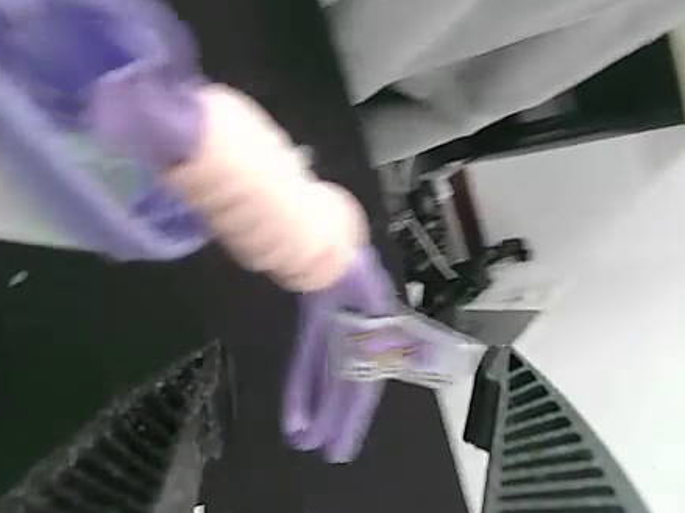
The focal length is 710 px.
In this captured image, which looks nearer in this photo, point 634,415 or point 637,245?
point 634,415

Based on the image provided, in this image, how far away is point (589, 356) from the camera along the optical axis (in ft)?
4.221

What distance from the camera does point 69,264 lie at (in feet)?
1.186

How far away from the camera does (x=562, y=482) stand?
9.6 cm

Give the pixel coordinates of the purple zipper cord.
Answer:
(328, 364)

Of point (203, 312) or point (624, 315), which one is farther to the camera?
point (624, 315)

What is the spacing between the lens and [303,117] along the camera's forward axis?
1.675 ft

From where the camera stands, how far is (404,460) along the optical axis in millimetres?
558

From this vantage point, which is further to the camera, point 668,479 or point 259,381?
point 668,479

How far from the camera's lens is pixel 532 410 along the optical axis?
0.358 ft

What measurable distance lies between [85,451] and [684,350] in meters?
1.250

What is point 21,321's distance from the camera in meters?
0.341

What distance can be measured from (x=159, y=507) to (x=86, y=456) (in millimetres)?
13

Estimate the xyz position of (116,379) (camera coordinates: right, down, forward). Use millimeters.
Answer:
(-123, 67, 377)

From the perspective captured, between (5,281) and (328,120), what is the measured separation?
0.273 metres

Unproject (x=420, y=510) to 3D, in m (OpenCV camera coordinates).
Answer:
(0.061, 0.201, 0.564)

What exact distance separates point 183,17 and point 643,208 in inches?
62.47

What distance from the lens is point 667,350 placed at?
120.9cm
